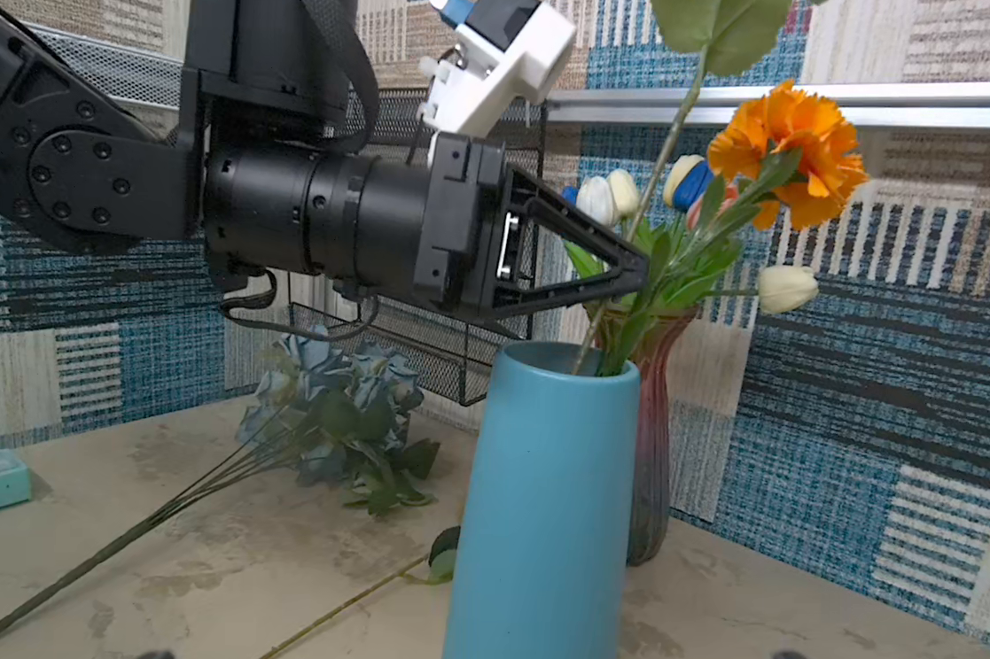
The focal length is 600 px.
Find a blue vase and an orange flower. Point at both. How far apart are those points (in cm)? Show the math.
Blue vase: pixel (536, 591), depth ~ 28.4 cm
Orange flower: pixel (791, 119), depth ~ 29.3 cm
Offset in the image plane ~ 24.7 cm
Depth offset = 29.3 - 28.4 = 0.9 cm
Distance = sqrt(offset in the image plane**2 + depth offset**2) = sqrt(24.7**2 + 0.9**2) = 24.7 cm
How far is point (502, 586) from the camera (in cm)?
28.9
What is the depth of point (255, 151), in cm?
27.0
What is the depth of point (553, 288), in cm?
27.4
